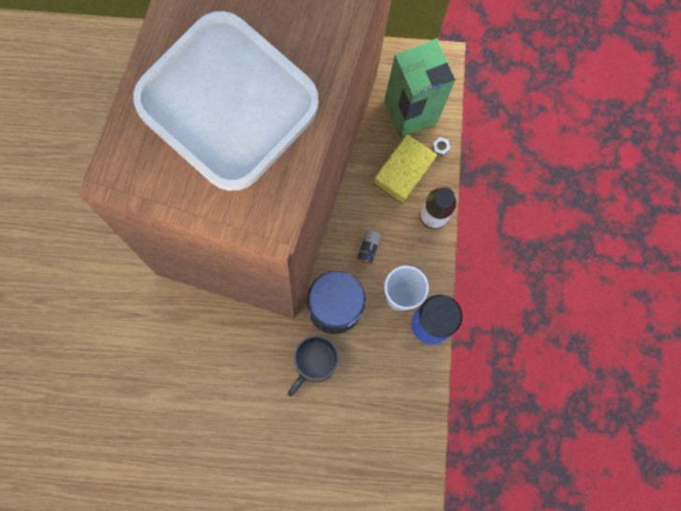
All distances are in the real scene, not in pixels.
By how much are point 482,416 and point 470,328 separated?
211 millimetres

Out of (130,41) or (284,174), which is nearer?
(284,174)

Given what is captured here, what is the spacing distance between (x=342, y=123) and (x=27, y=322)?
2.264ft

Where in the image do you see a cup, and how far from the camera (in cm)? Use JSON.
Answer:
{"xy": [406, 288], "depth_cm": 157.8}

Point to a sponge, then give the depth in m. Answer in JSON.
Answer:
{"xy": [404, 169], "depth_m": 1.580}

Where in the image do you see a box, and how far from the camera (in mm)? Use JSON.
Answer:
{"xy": [418, 87], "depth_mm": 1428}

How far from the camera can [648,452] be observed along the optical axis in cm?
229.7

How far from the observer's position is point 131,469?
1.516 m

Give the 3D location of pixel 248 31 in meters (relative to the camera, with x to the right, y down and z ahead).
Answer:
(-0.101, -0.245, 1.060)

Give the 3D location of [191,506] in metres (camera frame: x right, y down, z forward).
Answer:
(-0.232, 0.393, 1.509)

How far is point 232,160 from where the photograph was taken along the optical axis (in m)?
1.046

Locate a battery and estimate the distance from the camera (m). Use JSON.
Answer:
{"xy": [369, 247], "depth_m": 1.565}

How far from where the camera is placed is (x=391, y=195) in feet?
5.260

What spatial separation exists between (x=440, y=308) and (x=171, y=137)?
0.572 meters

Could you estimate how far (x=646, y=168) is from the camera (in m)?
2.423

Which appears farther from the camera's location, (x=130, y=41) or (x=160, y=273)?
(x=130, y=41)

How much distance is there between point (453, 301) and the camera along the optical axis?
145.7 centimetres

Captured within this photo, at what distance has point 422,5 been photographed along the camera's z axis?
2.060 meters

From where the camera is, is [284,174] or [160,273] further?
[160,273]

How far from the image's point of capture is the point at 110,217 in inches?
44.29

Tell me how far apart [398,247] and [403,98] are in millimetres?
250
